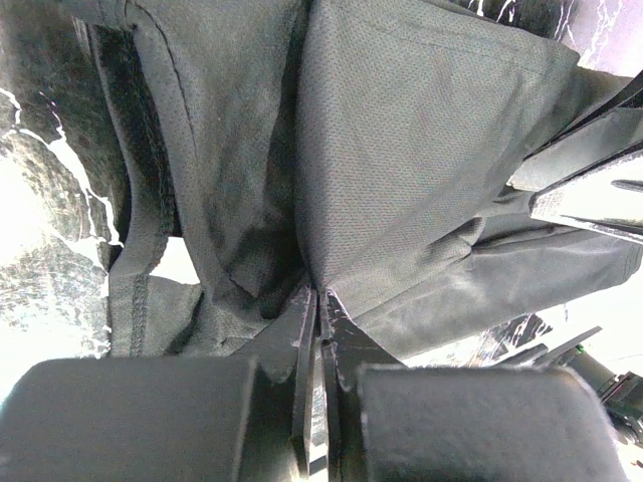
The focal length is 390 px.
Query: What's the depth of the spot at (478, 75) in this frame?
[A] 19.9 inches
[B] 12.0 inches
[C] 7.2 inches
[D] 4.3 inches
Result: C
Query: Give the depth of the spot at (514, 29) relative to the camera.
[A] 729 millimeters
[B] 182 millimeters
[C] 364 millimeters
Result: B
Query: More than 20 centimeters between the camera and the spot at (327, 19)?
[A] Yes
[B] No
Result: B
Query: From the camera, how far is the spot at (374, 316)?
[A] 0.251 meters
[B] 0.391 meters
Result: A
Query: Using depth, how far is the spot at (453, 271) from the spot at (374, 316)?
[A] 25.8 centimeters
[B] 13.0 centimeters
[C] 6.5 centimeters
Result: C
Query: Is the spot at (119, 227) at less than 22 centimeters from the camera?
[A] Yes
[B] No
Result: A
